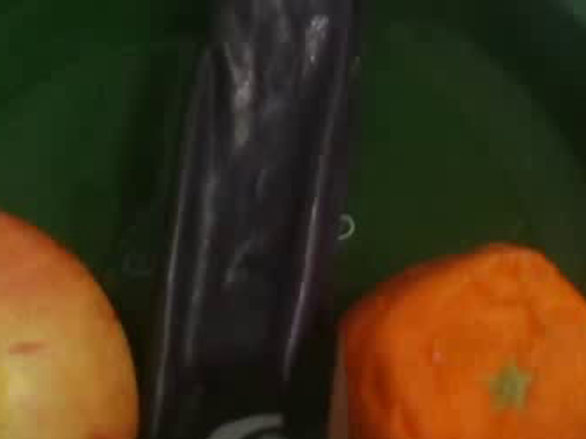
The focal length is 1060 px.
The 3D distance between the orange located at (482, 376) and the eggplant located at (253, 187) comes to 59 millimeters.
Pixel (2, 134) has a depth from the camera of 251 millimeters.
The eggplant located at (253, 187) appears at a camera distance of 216 millimeters.
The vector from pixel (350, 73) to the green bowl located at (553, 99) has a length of 52 millimeters.
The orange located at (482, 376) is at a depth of 198 millimeters.
